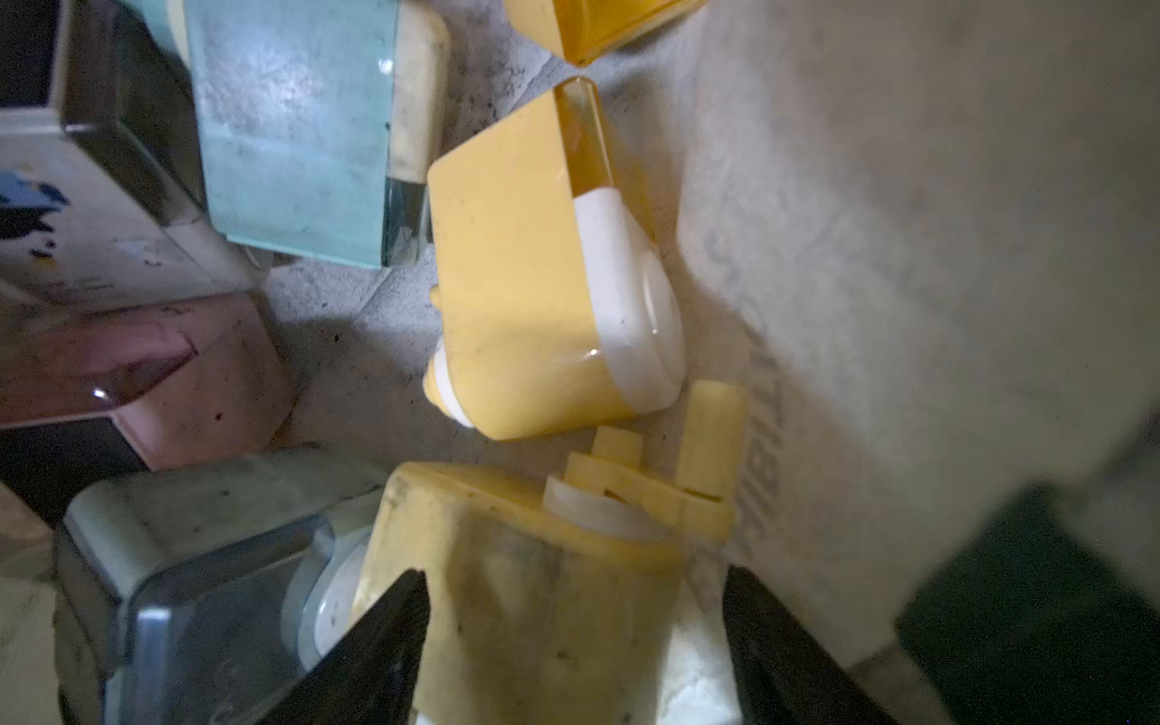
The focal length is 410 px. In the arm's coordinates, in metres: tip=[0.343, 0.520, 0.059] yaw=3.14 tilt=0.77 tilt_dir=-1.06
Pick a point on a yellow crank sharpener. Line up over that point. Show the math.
Yellow crank sharpener: pixel (562, 345)
Where the gripper would land: (579, 590)
Gap right in the image ≈ -0.003 m
Gap up in the image ≈ 0.054 m
Image right, in the arm's axes = (cos(yaw), sin(yaw)) = (cos(3.14), sin(3.14)) = (-1.000, 0.002)
Image up, in the arm's axes = (-sin(yaw), cos(yaw)) = (-0.002, -1.000)
Move = gap right * image right + gap up * image up = -0.003 * (-1.000, 0.002) + 0.054 * (-0.002, -1.000) = (0.003, -0.054) m
Target = tip + move = (0.343, 0.520) + (0.003, -0.054) = (0.346, 0.466) m
Distance to move = sqrt(0.003^2 + (-0.054)^2) = 0.054 m
Already lined up (within 0.02 m)? 0.054 >= 0.02, so no
